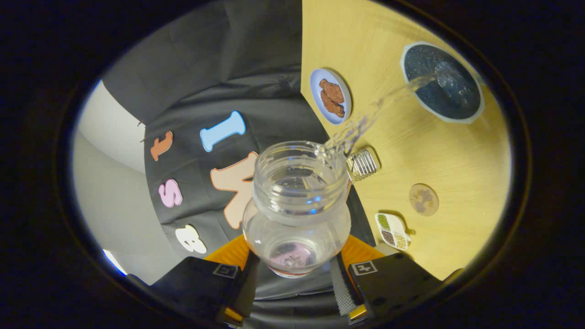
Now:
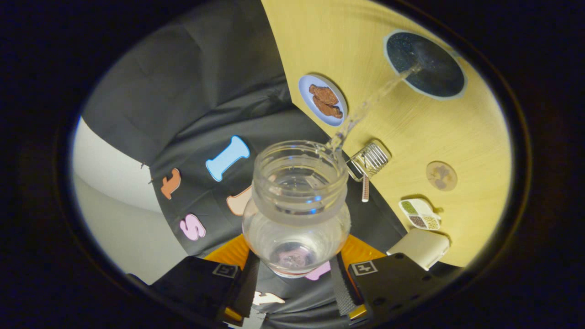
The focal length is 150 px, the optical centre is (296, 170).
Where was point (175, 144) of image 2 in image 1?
[176, 108]
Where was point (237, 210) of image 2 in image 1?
[219, 185]
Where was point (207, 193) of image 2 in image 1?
[193, 161]
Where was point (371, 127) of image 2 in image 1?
[369, 134]
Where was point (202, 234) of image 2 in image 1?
[178, 202]
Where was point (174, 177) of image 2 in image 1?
[166, 140]
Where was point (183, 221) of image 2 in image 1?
[162, 185]
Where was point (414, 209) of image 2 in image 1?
[388, 224]
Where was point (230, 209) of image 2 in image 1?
[211, 181]
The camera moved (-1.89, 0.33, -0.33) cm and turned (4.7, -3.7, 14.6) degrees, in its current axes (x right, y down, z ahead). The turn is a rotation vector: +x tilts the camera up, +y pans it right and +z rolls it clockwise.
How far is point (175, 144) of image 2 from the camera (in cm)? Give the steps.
Same point in image 1: (176, 108)
Lens distortion: too large to triangulate
Depth by eye ≈ 89.5 cm
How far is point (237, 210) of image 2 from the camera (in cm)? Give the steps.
Same point in image 1: (219, 185)
Lens distortion: too large to triangulate
Depth by eye ≈ 74.4 cm
